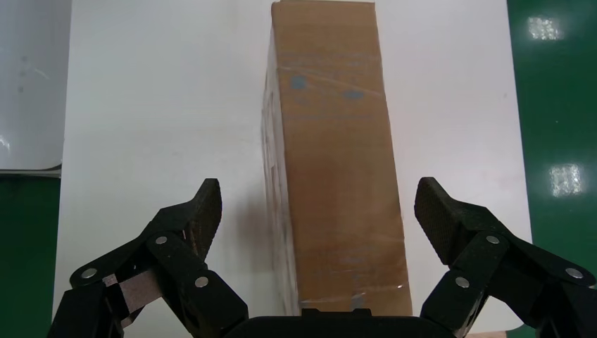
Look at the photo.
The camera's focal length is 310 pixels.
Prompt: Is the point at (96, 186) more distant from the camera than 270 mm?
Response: Yes.

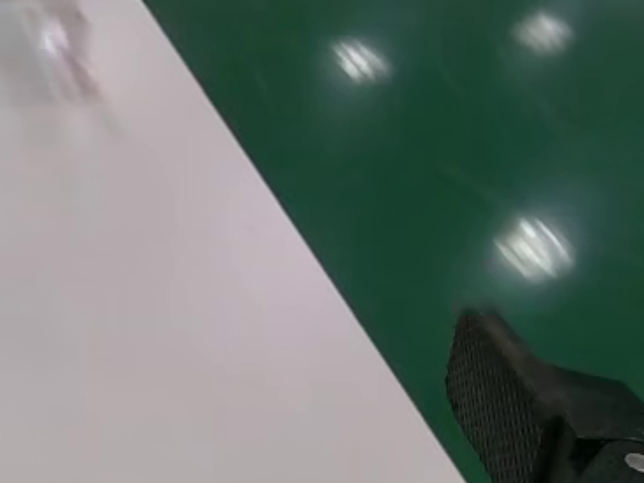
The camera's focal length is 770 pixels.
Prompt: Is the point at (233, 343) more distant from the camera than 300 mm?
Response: Yes.

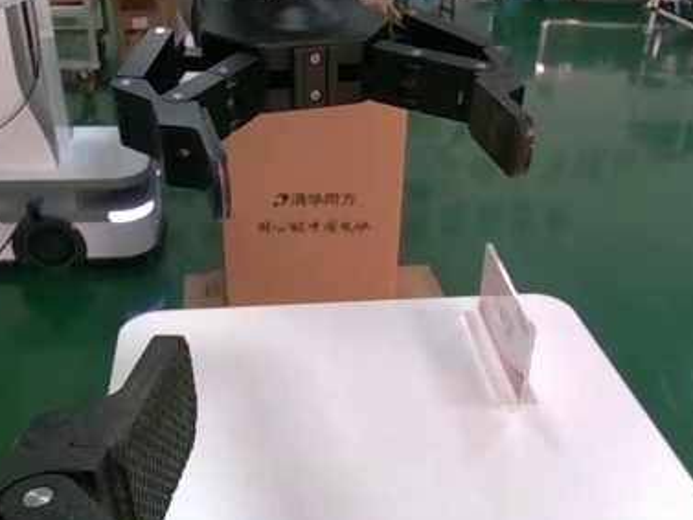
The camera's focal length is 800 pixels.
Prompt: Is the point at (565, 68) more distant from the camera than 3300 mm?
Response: Yes.

